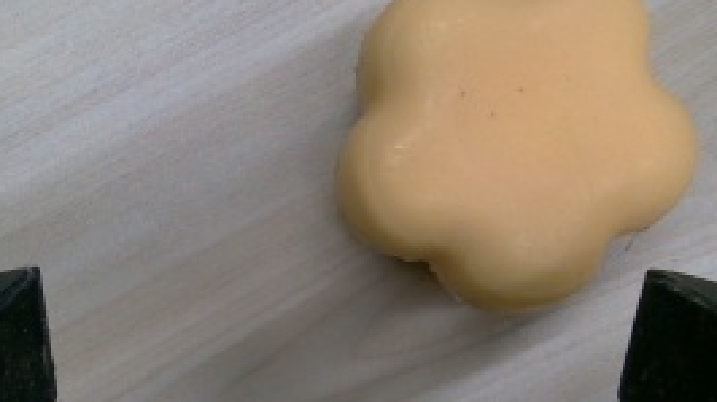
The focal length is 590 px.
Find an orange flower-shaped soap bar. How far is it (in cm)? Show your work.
Position in the image: (516, 160)
Edges: (351, 136), (694, 136)
Span in the image = 694 − 351 = 343 px
Actual span ≈ 6.1 cm
Distance from the camera = focal length × actual span ÷ span in the image = 590 × 6.1 ÷ 343 = 10.5 cm
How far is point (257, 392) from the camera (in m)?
0.139
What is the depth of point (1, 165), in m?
0.137
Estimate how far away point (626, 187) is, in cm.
10.2
